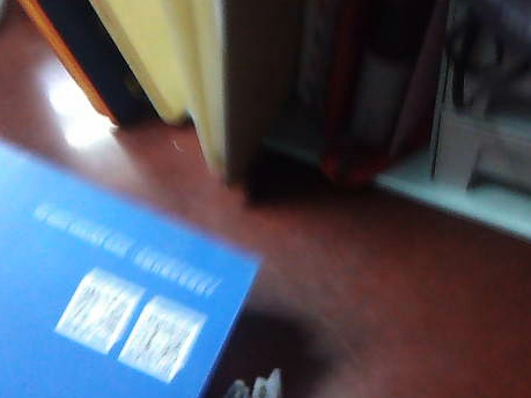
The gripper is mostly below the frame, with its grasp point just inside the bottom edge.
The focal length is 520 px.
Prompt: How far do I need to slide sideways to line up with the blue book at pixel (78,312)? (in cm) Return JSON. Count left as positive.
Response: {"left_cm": 6.9}

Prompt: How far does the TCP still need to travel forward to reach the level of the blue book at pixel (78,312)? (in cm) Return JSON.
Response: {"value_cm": 7.2}

